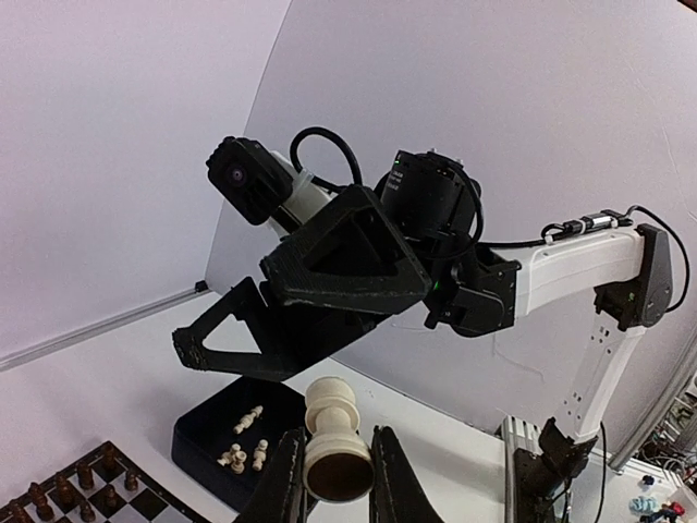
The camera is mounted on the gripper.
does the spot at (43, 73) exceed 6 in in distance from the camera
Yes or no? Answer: yes
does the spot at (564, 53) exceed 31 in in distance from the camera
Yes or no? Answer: no
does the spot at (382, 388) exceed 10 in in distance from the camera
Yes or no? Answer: yes
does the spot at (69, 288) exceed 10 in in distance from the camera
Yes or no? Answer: yes
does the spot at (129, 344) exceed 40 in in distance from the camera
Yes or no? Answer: no
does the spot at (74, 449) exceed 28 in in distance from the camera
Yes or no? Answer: no
